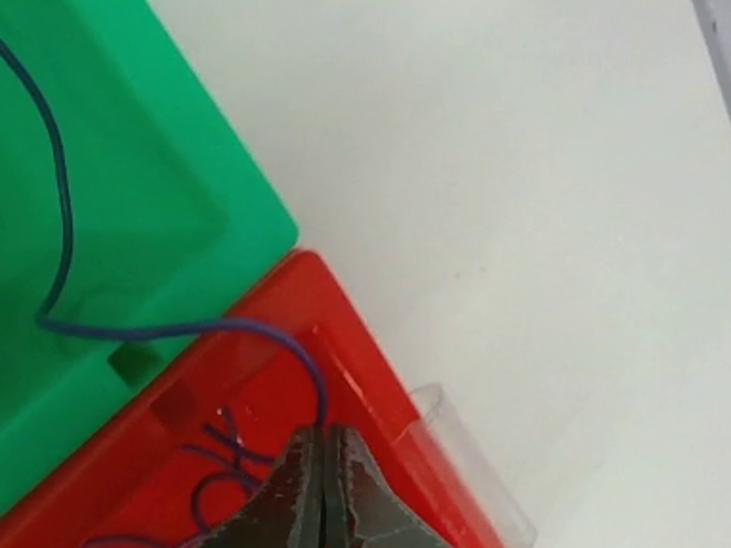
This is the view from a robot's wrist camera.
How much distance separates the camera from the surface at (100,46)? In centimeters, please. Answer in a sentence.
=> The camera is separated from the surface at (100,46) by 12 cm.
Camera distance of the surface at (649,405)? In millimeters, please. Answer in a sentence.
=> The z-distance from the camera to the surface at (649,405) is 325 mm.
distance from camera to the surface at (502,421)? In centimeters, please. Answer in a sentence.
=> From where the picture was taken, the surface at (502,421) is about 28 cm away.
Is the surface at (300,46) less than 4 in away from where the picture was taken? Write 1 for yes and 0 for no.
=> 0
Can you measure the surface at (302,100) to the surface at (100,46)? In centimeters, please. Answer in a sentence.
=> The segment joining the surface at (302,100) and the surface at (100,46) has a length of 11 cm.
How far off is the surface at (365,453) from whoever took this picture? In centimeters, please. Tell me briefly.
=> The depth of the surface at (365,453) is 13 cm.
